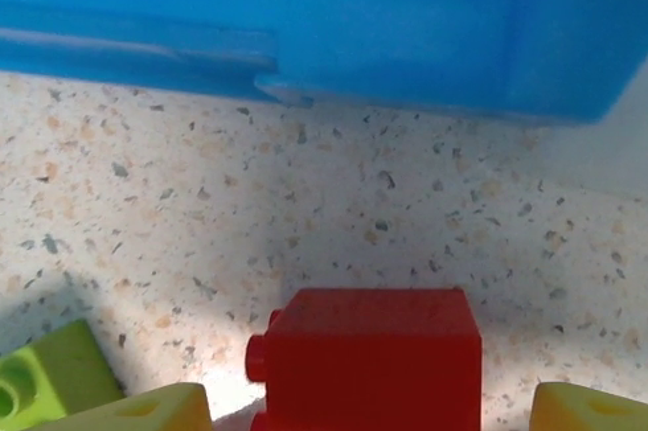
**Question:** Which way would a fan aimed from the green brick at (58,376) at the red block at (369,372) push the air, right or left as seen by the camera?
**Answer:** Right.

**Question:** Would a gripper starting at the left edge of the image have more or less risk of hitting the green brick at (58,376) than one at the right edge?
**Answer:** More.

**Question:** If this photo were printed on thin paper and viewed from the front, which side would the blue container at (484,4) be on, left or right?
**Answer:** Right.

